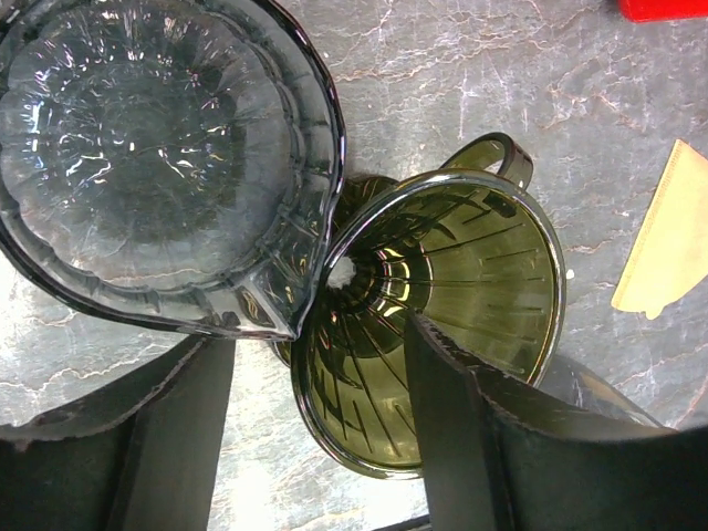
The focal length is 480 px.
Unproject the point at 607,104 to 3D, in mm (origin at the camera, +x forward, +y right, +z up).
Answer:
(282, 145, 92)

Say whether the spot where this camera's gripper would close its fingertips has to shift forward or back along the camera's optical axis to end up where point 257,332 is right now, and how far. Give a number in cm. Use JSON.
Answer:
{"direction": "back", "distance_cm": 2.9}

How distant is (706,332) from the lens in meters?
0.388

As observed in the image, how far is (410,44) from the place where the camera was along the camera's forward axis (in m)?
0.217

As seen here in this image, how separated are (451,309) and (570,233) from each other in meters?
0.131

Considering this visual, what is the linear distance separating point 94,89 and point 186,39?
0.117 ft

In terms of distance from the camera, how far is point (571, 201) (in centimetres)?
28.7

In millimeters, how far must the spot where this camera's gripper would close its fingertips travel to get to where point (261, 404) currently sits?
97

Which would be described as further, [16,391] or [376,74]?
[376,74]

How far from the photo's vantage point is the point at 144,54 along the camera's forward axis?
0.161 metres

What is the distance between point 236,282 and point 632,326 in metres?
0.313

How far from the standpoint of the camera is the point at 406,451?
0.551 ft

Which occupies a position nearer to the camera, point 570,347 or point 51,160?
point 51,160

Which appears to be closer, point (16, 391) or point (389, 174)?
point (16, 391)

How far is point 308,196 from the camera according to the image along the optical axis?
0.416ft

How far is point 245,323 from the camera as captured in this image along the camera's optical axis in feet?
0.388

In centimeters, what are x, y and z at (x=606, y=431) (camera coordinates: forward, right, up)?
(6.2, 3.2, -2.1)

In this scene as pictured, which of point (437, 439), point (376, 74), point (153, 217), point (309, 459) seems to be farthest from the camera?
point (309, 459)

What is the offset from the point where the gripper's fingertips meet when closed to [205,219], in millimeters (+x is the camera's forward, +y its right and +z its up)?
(41, -49, 38)

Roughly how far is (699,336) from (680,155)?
0.153 m

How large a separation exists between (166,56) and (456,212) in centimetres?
11.7

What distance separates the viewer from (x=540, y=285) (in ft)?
0.589

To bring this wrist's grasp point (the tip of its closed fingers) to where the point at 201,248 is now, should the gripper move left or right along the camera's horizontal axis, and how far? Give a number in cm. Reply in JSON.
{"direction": "left", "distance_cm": 5.2}

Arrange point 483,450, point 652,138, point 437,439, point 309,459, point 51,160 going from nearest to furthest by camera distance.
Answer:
point 483,450, point 437,439, point 51,160, point 309,459, point 652,138

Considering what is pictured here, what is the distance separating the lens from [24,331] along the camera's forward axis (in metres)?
0.173

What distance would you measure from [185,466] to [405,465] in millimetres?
92

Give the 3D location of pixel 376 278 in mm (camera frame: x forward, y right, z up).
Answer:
(222, 10, -6)
